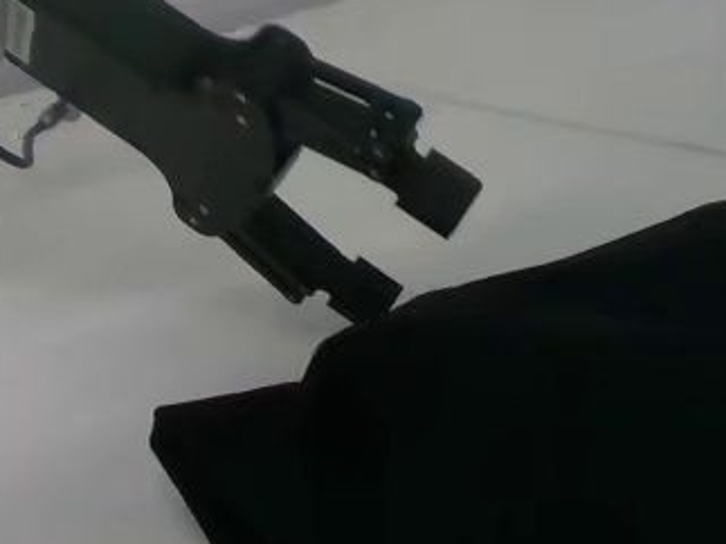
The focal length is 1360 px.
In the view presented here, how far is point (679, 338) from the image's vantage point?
0.428 m

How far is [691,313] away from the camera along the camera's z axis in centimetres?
44.9

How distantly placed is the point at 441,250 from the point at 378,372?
0.370 feet

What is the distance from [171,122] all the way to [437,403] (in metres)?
0.114

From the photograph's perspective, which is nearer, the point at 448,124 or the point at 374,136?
the point at 374,136

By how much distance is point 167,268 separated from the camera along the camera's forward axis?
546mm

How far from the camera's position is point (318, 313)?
490mm

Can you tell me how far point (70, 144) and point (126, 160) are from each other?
0.058 m

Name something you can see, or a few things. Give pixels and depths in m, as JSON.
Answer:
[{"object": "shirt", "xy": [641, 468], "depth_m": 0.367}]

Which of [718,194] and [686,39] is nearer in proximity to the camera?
[718,194]

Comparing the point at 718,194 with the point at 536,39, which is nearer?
the point at 718,194

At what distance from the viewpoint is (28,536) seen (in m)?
0.372

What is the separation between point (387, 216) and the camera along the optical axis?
573 millimetres

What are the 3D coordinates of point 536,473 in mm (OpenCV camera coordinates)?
(45, 53, 370)

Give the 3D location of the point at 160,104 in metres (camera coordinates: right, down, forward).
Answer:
(-0.058, -0.048, 0.387)

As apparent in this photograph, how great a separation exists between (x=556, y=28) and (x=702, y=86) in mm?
174

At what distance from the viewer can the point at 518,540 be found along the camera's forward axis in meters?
0.345

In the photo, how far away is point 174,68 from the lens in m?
0.382
